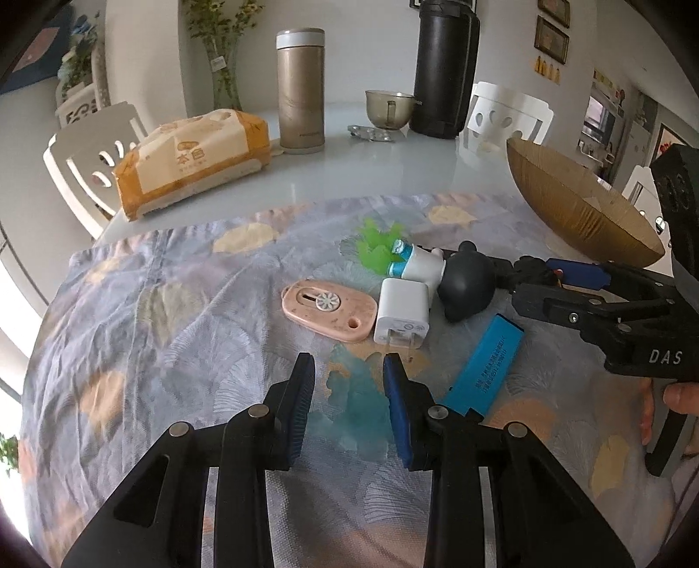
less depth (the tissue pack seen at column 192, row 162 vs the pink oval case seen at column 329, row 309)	the pink oval case
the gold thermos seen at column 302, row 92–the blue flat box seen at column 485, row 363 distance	38.0cm
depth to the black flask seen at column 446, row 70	36.0cm
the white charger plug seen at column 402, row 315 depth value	13.1cm
